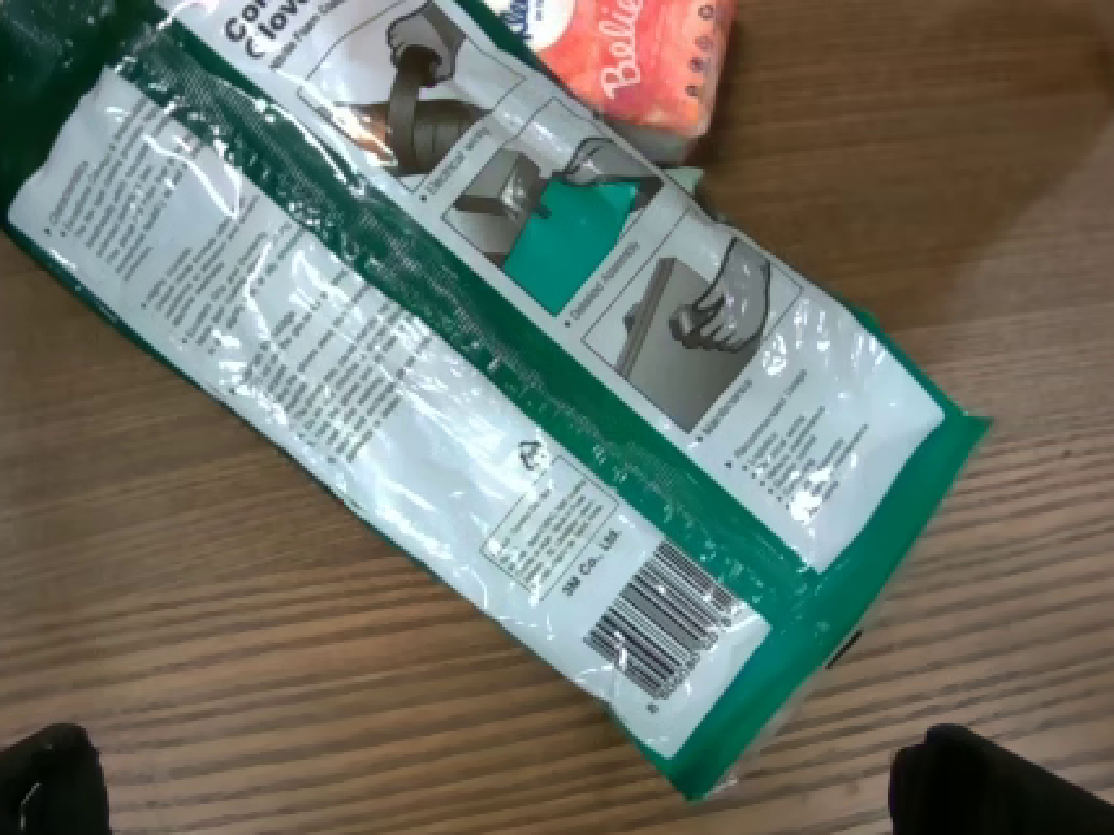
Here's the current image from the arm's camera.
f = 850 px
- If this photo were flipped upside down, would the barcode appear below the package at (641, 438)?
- no
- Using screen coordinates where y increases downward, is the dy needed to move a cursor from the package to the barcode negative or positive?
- positive
